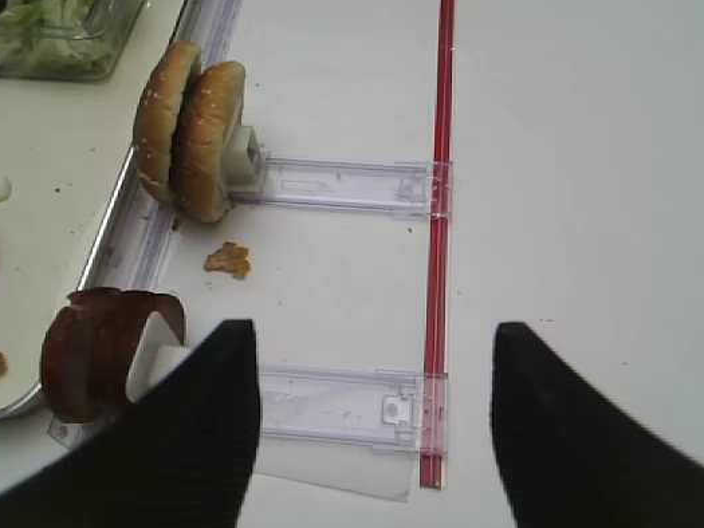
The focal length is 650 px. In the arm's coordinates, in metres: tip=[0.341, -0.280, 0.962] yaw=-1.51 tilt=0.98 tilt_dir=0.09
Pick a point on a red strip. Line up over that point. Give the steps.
Red strip: at (436, 292)
Spot straight below the gripper: (391, 497)
Offset right in the picture ≈ 0.023 m
Offset up in the picture ≈ 0.092 m
Picture right, in the arm's axes = (cos(yaw), sin(yaw)) = (cos(-1.51), sin(-1.51)) = (0.061, -0.998)
Picture up, in the arm's axes = (-sin(yaw), cos(yaw)) = (0.998, 0.061)
Move = offset right × picture right + offset up × picture up = 0.023 × (0.061, -0.998) + 0.092 × (0.998, 0.061) = (0.093, -0.017) m
Target = tip + move = (0.341, -0.280) + (0.093, -0.017) = (0.434, -0.297) m
Distance to move = √(0.093² + (-0.017)²) = 0.095 m
Lined up to begin with (within 0.02 m)? 0.095 ≥ 0.02, so no
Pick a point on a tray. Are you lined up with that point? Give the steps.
Tray: at (55, 137)
Spot straight below the gripper: (391, 497)
Offset right in the picture ≈ -0.185 m
Offset up in the picture ≈ 0.185 m
Picture right, in the arm's axes = (cos(yaw), sin(yaw)) = (cos(-1.51), sin(-1.51)) = (0.061, -0.998)
Picture up, in the arm's axes = (-sin(yaw), cos(yaw)) = (0.998, 0.061)
Move = offset right × picture right + offset up × picture up = -0.185 × (0.061, -0.998) + 0.185 × (0.998, 0.061) = (0.173, 0.196) m
Target = tip + move = (0.341, -0.280) + (0.173, 0.196) = (0.514, -0.084) m
Distance to move = √(0.173² + 0.196²) = 0.261 m
Lined up (within 0.02 m)? 0.261 ≥ 0.02, so no
